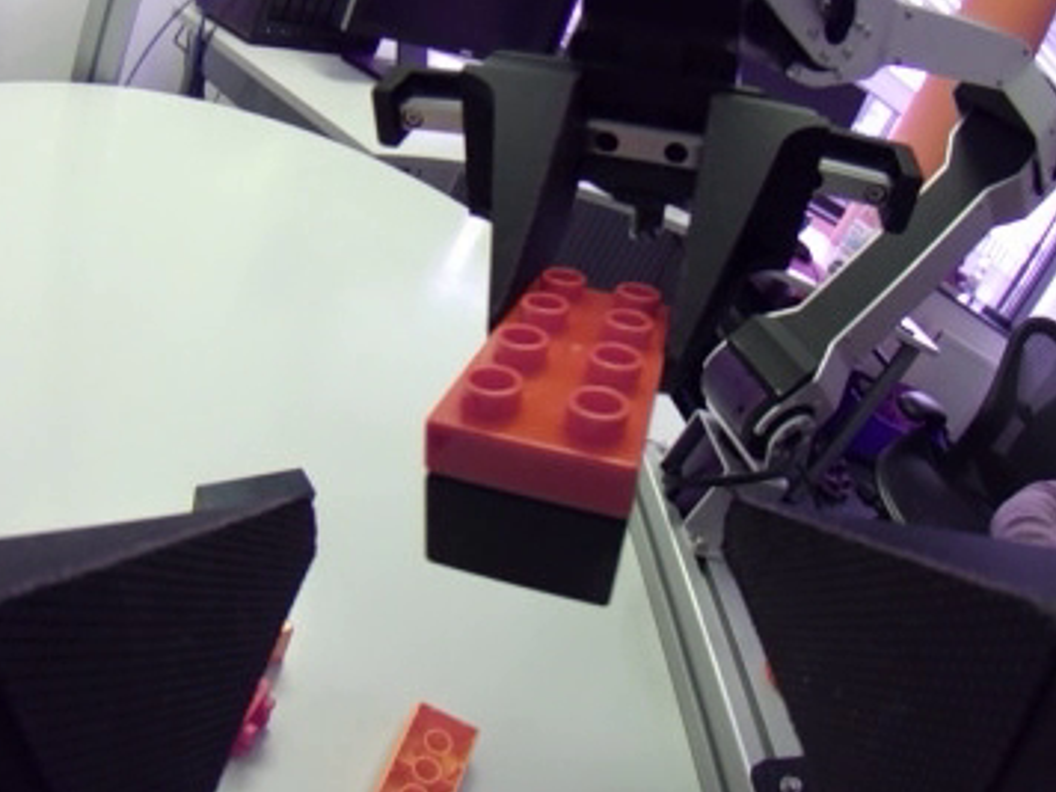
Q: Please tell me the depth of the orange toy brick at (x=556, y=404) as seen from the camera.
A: Approximately 101 mm.
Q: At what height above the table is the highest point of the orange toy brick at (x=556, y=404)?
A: Its top is 250 mm up.
